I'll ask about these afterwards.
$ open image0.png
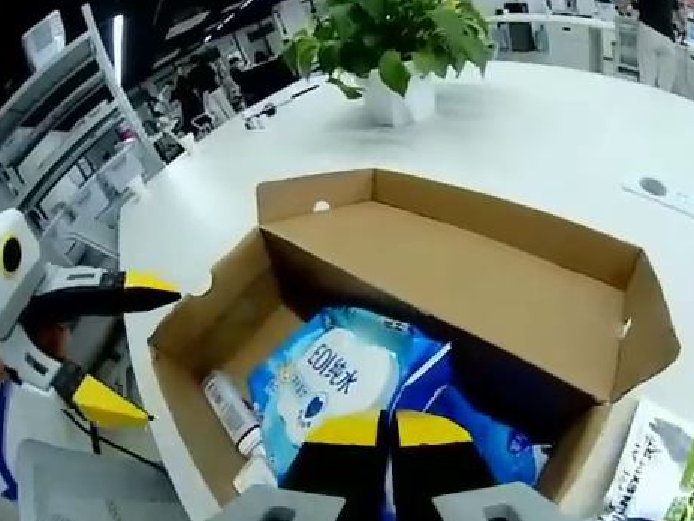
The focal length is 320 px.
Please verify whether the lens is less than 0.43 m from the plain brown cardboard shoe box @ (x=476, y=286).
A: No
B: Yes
B
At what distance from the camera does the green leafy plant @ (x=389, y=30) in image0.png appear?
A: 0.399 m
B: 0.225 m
A
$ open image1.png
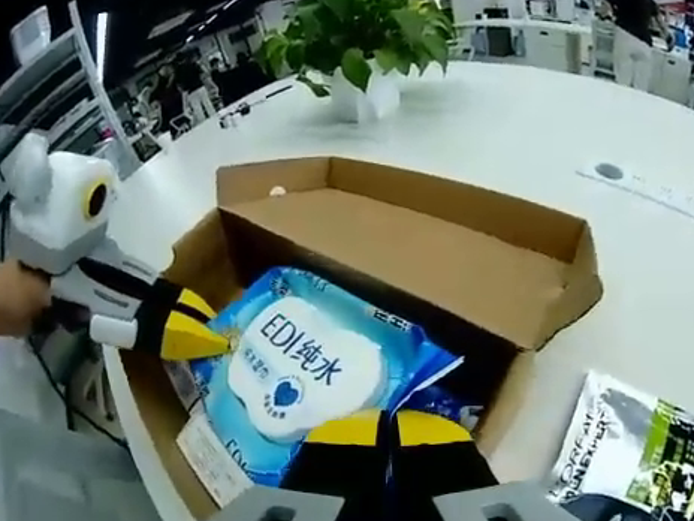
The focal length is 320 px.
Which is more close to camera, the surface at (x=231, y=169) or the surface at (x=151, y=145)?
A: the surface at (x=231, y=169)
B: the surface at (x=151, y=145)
A
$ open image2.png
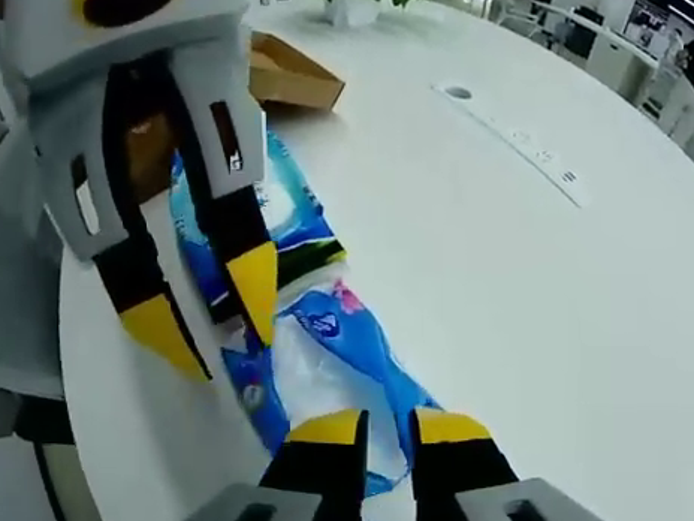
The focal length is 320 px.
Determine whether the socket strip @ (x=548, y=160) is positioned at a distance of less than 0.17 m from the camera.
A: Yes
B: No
B
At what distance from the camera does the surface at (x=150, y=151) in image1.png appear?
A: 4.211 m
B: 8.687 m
A
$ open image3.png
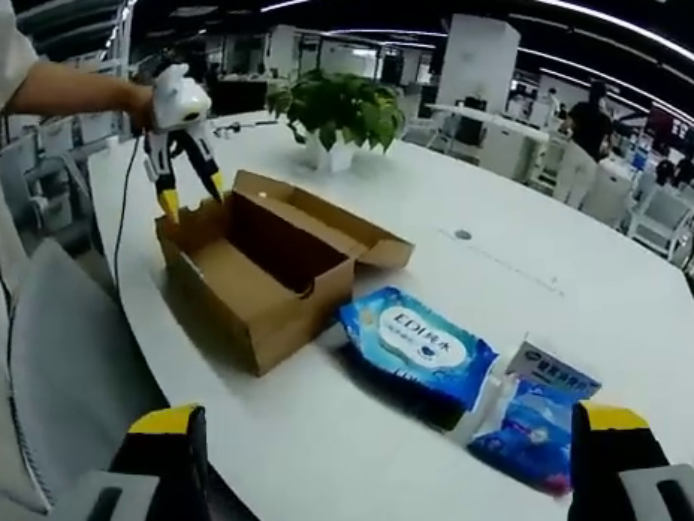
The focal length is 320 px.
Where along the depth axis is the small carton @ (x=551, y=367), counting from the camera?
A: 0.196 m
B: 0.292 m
B
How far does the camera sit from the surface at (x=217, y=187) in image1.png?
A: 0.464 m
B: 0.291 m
B
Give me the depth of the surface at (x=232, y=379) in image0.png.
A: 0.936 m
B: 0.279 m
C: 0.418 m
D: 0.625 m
B
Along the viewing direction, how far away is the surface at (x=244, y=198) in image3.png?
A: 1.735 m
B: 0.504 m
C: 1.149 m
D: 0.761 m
B
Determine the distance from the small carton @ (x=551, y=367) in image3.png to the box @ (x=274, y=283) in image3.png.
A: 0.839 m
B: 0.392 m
B
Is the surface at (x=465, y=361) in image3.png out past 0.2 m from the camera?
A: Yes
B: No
A
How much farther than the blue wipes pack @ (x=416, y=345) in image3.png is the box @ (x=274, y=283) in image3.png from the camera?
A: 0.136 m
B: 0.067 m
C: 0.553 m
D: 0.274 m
A
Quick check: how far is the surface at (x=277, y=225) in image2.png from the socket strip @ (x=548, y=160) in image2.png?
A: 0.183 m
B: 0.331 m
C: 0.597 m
B
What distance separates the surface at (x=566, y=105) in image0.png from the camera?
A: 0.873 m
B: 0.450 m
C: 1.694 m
B
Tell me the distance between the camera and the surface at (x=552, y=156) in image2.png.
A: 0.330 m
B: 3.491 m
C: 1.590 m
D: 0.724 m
A
